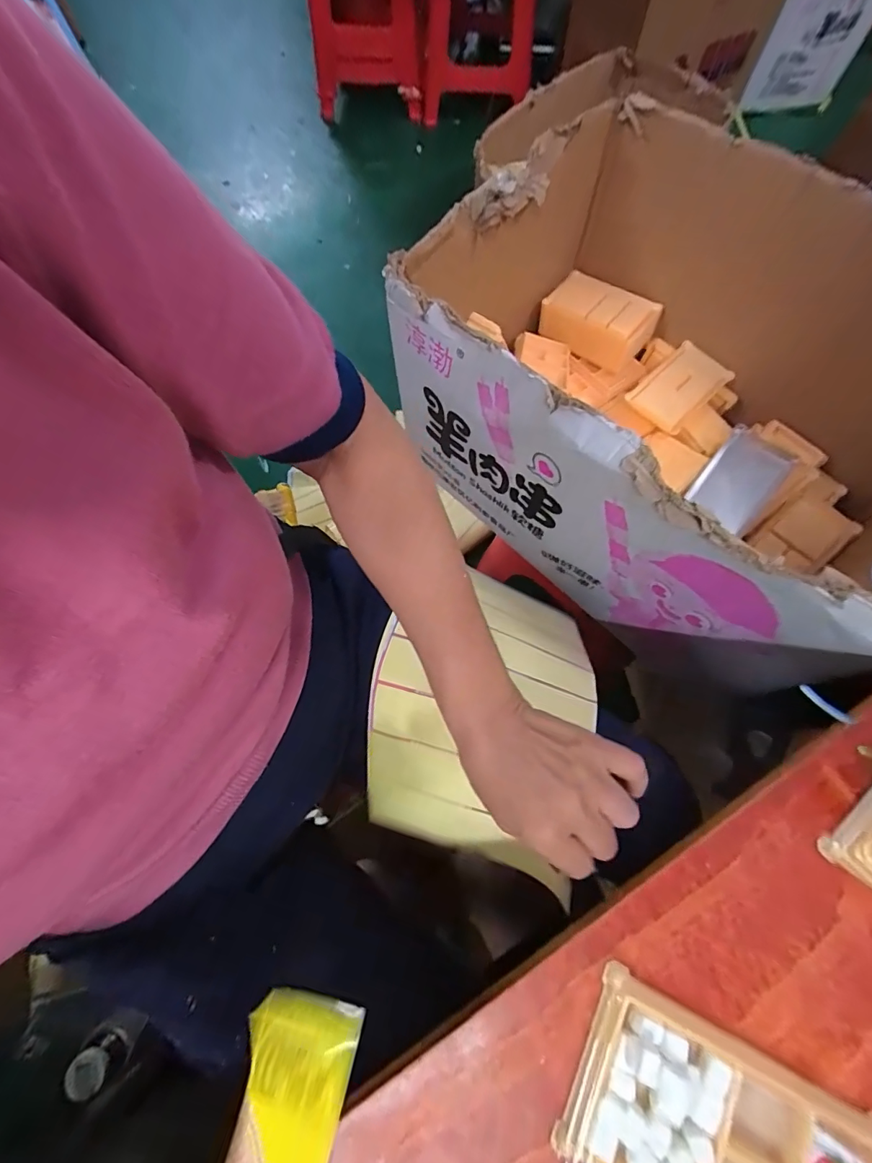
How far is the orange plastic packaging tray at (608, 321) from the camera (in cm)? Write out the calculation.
Endpoints: (542, 300), (648, 343)
True size ≈ 16.3 cm
Apparent size = √((648 − 542)² + (343 − 300)²) = 114 px
Focal length ≈ 450 px
Depth = focal length × true size ÷ apparent size = 450 × 16.3 ÷ 114 = 64.3 cm
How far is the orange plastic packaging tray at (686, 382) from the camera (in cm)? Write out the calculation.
Endpoints: (645, 418), (710, 356)
True size ≈ 11.9 cm
Apparent size = √((710 − 645)² + (418 − 356)²) = 90 px
Depth = focal length × true size ÷ apparent size = 450 × 11.9 ÷ 90 = 59.5 cm
